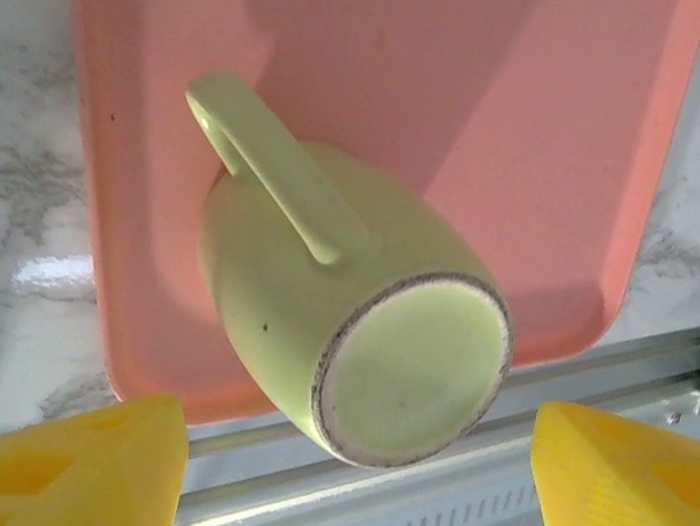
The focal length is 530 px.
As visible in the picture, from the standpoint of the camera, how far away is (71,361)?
203mm

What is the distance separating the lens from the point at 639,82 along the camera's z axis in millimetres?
260

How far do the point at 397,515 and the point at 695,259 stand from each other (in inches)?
9.76

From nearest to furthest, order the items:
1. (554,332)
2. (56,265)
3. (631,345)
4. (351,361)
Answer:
(351,361) < (56,265) < (554,332) < (631,345)

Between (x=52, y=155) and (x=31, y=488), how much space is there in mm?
134

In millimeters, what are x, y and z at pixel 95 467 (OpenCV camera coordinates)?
(-32, 26, 67)

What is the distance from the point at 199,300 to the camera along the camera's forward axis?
211 millimetres

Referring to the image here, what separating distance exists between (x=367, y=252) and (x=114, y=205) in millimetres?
106

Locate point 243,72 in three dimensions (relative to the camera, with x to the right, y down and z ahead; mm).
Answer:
(-38, -67, 187)

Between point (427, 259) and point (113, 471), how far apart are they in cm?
8.0

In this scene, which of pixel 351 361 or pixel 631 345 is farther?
pixel 631 345

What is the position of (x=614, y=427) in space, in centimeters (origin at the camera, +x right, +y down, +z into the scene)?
(4.0, 2.5, 7.9)

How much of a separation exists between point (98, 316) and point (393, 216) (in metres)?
0.127

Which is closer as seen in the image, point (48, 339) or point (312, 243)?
point (312, 243)

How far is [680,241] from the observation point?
1.060ft

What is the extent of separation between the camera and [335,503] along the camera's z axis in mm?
287

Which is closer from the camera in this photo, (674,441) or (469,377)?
(674,441)

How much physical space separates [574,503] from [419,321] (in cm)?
5.8

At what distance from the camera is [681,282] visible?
13.37 inches

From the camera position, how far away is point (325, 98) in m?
0.202

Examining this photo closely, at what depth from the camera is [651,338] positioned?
0.350 m

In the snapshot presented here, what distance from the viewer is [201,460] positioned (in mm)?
244

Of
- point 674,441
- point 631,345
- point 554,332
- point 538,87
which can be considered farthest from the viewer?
point 631,345
